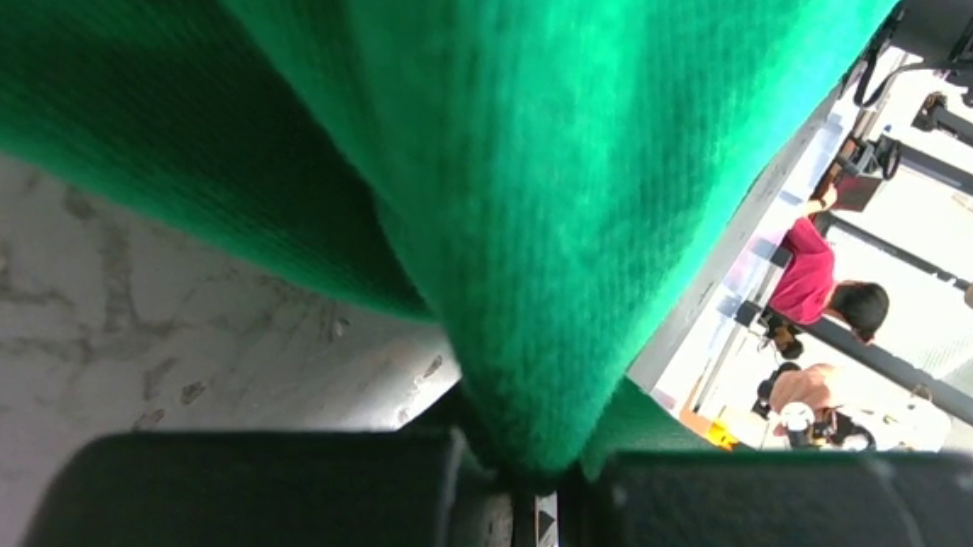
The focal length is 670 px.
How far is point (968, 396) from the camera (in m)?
3.30
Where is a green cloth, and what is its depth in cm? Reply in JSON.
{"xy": [469, 75], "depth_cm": 5.0}
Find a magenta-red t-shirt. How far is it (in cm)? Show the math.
Pixel: (802, 293)
Edge pixels: (794, 320), (816, 228)
Apparent span = sqrt((816 - 794)**2 + (320 - 228)**2) = 95 px
Real span ~ 37.9 cm
Distance = focal length * real span / apparent span = 670 * 37.9 / 95 = 267.3 cm
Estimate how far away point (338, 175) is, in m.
0.07
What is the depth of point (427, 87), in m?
0.05
